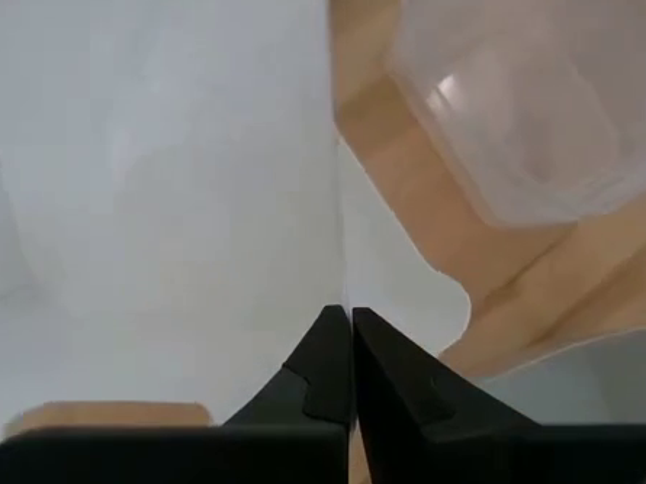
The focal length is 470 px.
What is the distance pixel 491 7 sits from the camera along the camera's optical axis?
396 mm

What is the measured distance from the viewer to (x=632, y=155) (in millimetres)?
400

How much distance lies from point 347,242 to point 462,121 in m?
0.135

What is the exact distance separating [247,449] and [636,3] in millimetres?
525

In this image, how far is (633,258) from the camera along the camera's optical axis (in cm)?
38.9

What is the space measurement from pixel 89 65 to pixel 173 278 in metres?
0.158

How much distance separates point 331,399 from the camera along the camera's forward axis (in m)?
0.064

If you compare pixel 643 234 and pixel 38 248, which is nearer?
pixel 38 248

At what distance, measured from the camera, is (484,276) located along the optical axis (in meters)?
0.367

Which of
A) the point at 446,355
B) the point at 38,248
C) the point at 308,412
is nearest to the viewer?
the point at 308,412

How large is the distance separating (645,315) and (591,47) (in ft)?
0.745

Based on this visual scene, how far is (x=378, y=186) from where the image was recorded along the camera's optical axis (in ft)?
1.188

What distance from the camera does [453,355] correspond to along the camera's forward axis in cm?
35.5

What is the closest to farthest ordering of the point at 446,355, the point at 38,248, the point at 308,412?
the point at 308,412 → the point at 38,248 → the point at 446,355

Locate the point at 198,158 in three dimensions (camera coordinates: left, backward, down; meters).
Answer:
(0.087, -0.324, -0.058)

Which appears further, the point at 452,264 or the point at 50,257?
the point at 452,264

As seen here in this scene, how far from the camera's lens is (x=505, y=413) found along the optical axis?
0.061 metres

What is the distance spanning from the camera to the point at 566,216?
384 mm

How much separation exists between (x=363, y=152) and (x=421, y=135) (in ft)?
0.163

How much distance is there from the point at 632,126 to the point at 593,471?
0.452m

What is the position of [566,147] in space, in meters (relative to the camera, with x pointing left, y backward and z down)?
(-0.198, -0.390, -0.077)

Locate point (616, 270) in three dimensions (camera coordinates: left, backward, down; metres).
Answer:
(-0.235, -0.385, 0.023)
